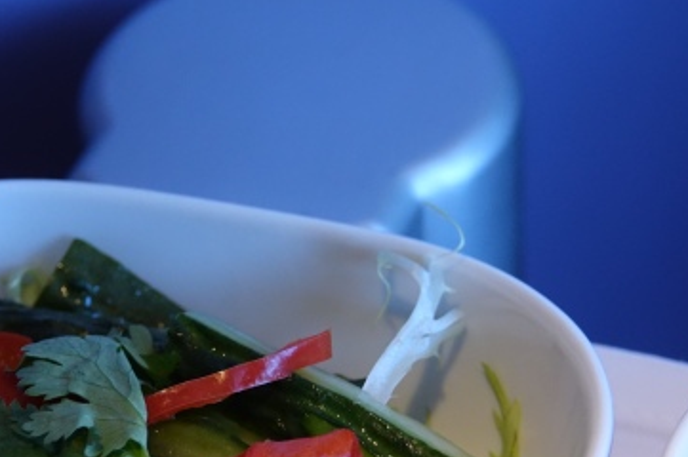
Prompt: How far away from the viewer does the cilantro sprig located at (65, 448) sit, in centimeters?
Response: 28.1 cm

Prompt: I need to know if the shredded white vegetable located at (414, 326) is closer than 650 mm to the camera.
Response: yes

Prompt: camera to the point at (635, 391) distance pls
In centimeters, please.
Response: 33.5 cm

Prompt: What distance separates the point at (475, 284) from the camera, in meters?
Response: 0.308 m

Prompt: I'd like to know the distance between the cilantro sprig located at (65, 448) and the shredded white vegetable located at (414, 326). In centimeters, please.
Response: 5.8 cm

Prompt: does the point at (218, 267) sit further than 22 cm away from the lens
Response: yes

